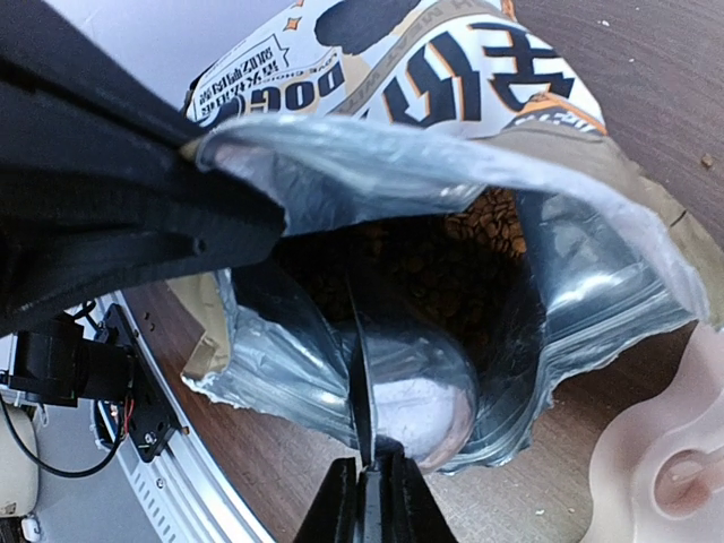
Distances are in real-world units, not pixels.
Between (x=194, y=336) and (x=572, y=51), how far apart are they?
43.4 cm

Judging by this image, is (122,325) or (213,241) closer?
(213,241)

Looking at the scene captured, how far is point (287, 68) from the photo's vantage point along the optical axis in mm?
218

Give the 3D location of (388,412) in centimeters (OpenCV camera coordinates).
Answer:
(0.5, 3.6, 9.1)

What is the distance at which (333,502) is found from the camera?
68 mm

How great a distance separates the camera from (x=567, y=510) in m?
0.174

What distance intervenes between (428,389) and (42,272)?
0.091 meters

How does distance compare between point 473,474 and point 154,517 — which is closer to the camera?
point 473,474

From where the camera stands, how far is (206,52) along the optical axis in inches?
16.88

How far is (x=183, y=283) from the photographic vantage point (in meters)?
0.100

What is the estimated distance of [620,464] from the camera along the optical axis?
0.145m

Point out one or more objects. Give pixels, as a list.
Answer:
- clear scoop (421, 398)

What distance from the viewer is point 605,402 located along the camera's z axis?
0.187 metres

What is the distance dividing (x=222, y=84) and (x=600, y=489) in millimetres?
352

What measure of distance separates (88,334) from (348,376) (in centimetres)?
45.4

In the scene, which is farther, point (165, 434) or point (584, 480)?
point (165, 434)

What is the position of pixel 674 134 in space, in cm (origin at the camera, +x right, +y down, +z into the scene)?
(22.8, -10.0, 20.9)

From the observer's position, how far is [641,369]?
183 mm
